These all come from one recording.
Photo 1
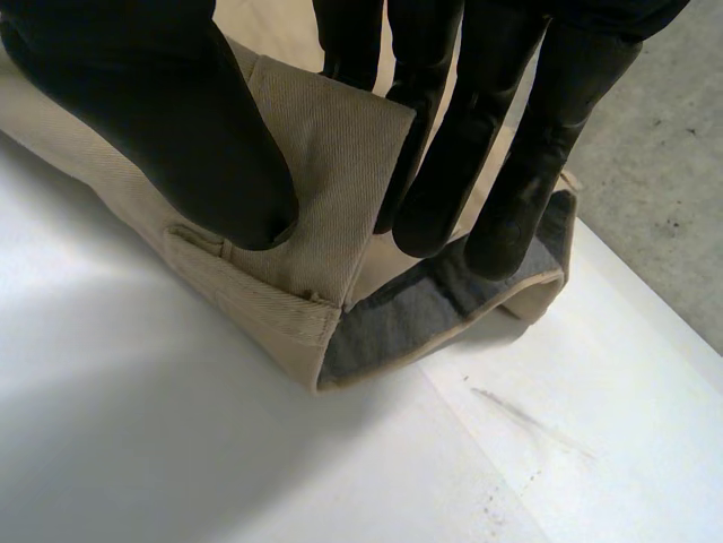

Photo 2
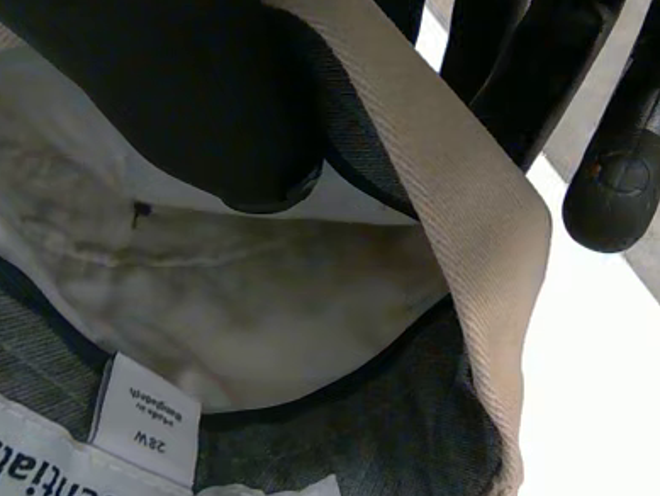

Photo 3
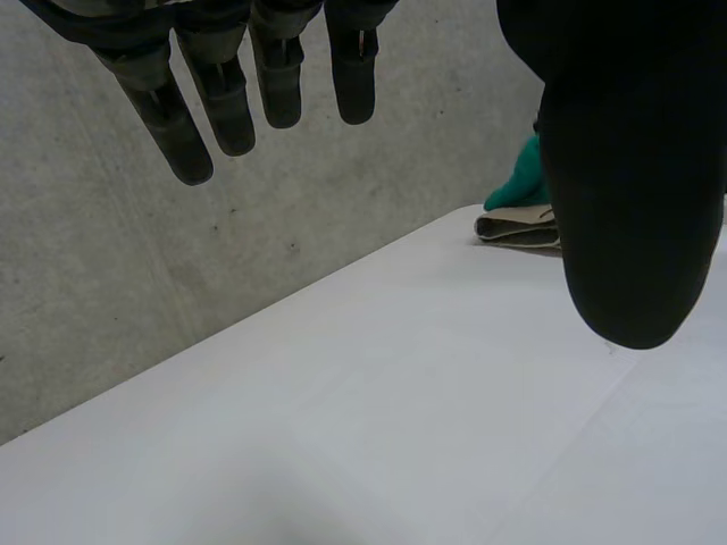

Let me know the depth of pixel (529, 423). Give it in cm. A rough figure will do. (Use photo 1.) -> 22
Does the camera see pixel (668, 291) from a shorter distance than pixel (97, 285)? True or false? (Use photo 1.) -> False.
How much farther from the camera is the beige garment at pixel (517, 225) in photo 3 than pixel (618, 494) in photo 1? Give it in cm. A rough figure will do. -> 43
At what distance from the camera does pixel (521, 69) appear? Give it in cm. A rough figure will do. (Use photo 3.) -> 109
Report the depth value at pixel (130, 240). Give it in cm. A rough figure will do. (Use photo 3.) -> 62
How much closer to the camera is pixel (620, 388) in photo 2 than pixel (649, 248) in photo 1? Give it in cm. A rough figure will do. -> 14
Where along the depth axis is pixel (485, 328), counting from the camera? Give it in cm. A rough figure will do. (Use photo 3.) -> 47
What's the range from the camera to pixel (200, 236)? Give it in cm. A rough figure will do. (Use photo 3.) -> 67
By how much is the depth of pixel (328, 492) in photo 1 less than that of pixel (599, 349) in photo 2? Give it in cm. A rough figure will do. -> 34
